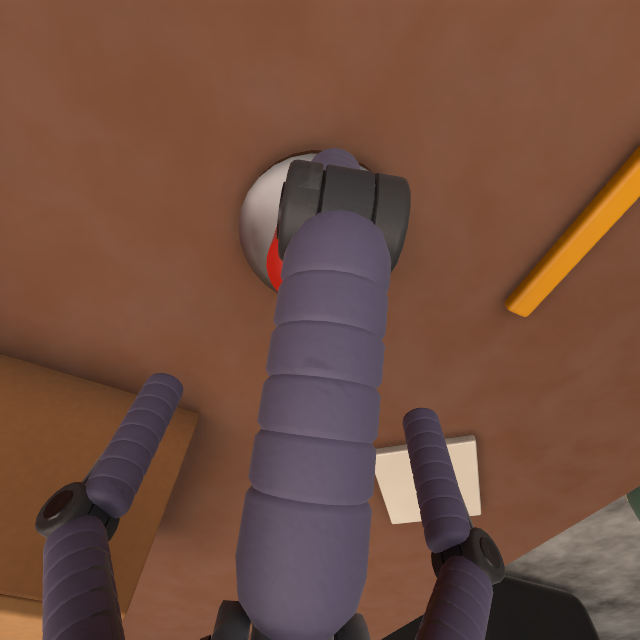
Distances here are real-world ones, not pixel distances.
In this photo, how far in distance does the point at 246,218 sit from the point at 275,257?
0.142ft

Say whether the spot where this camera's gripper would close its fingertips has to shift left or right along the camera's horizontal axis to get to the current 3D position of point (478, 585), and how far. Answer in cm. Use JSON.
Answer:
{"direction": "right", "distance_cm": 4.6}

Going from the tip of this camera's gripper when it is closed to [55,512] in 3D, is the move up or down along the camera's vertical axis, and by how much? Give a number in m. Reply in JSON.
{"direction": "down", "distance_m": 0.041}

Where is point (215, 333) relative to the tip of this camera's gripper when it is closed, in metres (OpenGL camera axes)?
(-0.068, -0.001, -0.138)

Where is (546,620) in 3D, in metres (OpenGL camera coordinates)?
(1.314, -1.743, -2.220)

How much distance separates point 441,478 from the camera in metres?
0.122

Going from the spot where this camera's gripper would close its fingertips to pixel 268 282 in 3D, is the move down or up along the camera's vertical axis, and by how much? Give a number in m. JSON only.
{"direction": "up", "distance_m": 0.031}

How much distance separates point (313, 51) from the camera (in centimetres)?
17.3

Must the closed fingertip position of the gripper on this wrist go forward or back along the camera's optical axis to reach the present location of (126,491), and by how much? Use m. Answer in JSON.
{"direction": "back", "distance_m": 0.024}

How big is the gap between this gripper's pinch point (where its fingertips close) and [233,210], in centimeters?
12.0

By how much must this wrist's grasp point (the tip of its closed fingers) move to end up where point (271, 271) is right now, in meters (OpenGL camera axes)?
(-0.019, 0.032, -0.056)

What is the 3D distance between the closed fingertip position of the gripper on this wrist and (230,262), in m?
0.125

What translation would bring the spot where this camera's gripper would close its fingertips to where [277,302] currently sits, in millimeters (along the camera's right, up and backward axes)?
(0, 11, 84)

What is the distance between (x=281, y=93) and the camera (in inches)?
7.22

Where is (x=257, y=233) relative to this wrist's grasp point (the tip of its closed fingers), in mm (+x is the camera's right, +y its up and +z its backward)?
(-30, 57, -81)

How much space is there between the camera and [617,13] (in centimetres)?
16.2

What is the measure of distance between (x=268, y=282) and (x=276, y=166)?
67mm

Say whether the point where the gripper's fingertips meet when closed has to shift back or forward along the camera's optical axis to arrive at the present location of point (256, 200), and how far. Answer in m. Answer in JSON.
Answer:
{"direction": "forward", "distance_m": 0.071}

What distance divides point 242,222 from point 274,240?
4.2cm

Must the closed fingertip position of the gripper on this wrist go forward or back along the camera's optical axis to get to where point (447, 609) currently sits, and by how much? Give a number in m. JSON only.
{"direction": "back", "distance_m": 0.040}
